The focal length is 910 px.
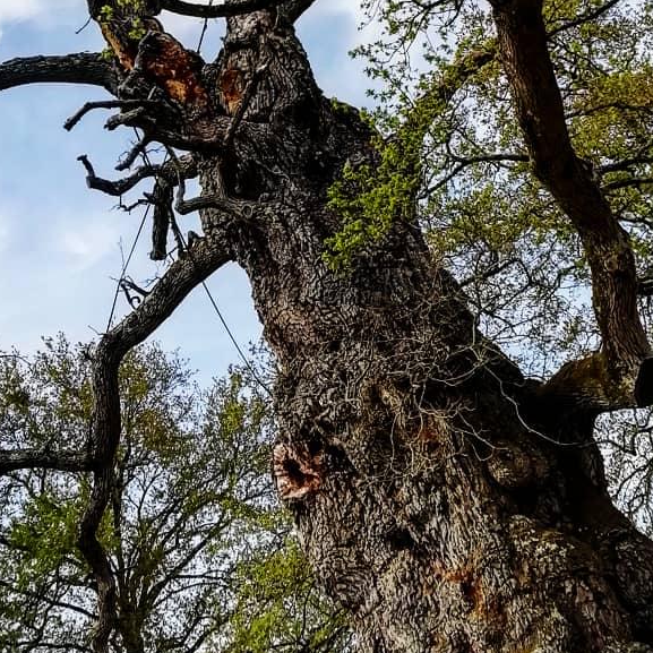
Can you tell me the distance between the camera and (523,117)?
16.6ft

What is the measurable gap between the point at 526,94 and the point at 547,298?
4337mm

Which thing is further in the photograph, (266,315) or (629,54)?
(629,54)

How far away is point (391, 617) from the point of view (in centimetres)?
548

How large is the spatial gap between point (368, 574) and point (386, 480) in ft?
1.90

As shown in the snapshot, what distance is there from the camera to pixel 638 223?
9.67 m

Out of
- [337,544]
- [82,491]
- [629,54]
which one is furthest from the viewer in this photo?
[82,491]

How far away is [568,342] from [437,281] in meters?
3.47

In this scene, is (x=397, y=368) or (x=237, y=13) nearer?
(x=237, y=13)

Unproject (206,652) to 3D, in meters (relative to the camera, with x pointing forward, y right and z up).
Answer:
(14.06, -1.84, -4.95)

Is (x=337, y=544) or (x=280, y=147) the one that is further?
(x=280, y=147)

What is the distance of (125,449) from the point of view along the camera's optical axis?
16.2 meters

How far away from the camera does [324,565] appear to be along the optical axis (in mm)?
5896

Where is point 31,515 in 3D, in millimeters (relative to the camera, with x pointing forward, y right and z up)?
(15452, -5020, -3198)

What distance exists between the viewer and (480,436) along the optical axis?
566cm

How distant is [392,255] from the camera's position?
6.63 meters

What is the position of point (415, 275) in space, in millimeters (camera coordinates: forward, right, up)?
(6597, 644, 373)

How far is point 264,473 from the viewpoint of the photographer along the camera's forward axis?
16045 mm

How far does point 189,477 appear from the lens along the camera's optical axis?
16.3 m

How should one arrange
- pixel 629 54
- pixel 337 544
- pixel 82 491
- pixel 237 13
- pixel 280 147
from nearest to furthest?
pixel 237 13
pixel 337 544
pixel 280 147
pixel 629 54
pixel 82 491

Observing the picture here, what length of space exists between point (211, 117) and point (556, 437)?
12.4ft

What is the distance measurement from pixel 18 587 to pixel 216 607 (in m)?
3.18

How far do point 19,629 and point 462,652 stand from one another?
12.5 meters
